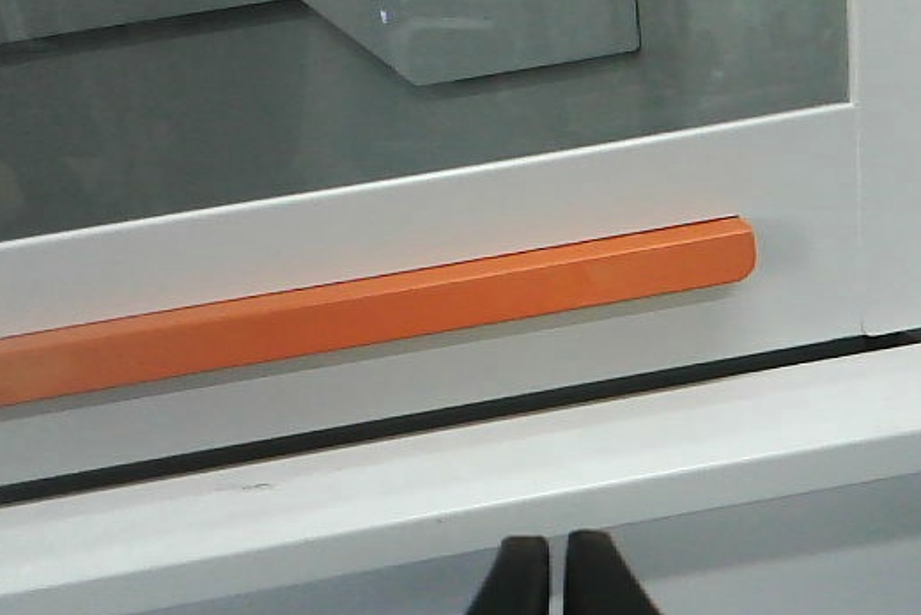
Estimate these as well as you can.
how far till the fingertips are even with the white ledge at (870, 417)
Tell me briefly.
Looks like 0.234 meters.

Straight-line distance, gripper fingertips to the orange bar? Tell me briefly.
I'd put it at 0.303 meters.

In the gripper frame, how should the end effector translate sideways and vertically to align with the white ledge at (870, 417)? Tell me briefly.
You'd move 0.133 meters to the right and 0.074 meters down.

